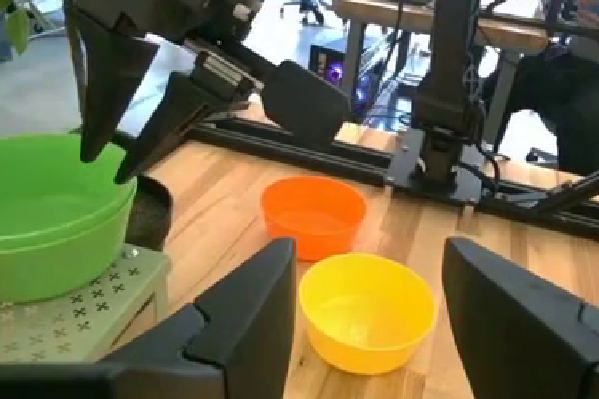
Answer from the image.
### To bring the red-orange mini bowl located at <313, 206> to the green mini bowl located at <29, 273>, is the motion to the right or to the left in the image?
left

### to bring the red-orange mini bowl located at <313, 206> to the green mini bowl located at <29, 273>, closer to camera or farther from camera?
closer

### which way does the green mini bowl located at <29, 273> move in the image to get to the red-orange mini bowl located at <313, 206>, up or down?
up

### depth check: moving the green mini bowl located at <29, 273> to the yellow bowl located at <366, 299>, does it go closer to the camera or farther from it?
farther

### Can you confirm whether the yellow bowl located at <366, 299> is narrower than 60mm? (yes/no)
no

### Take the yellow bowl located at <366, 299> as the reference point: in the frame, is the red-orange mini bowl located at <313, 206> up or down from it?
up

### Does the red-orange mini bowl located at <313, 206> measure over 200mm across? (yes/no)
no

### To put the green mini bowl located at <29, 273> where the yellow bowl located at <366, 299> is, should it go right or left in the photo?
right

